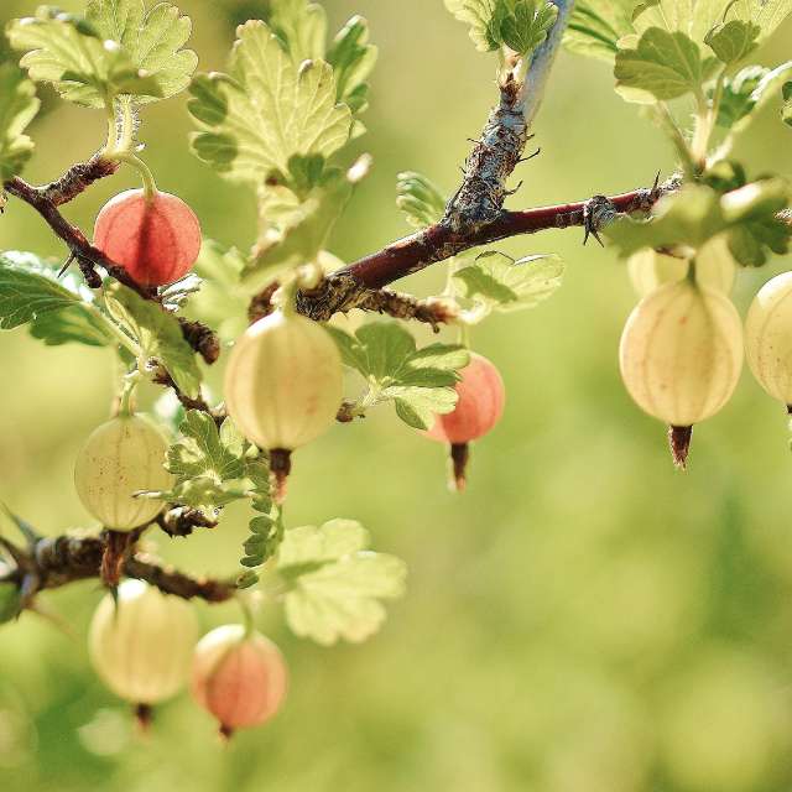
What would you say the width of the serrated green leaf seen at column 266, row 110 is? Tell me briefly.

Just about 0.9 inches.

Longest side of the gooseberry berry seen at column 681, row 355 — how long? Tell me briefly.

Roughly 1.0 inches.

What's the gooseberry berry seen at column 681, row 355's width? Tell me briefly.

The gooseberry berry seen at column 681, row 355: about 0.7 inches.

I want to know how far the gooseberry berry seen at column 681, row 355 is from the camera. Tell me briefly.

Its depth is about 9.3 inches.

